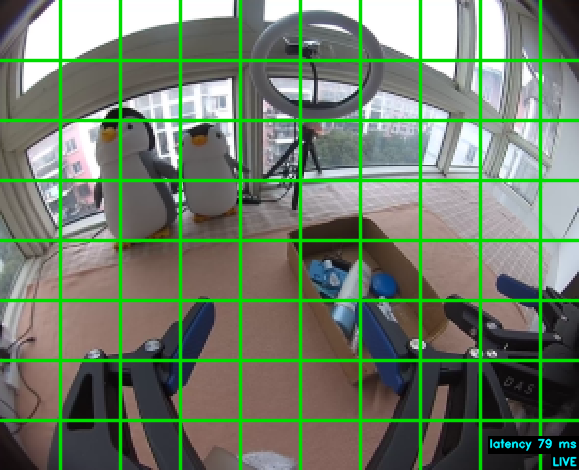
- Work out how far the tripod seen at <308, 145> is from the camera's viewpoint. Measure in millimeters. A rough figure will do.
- 488 millimeters
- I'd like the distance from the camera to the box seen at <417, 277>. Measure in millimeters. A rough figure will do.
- 309 millimeters
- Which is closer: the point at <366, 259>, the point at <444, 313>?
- the point at <444, 313>
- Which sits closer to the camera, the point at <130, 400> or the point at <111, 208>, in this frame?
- the point at <130, 400>
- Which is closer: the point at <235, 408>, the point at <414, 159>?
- the point at <235, 408>
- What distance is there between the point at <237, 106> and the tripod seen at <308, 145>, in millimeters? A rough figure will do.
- 191 millimeters
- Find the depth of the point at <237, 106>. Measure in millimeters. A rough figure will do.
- 437 millimeters
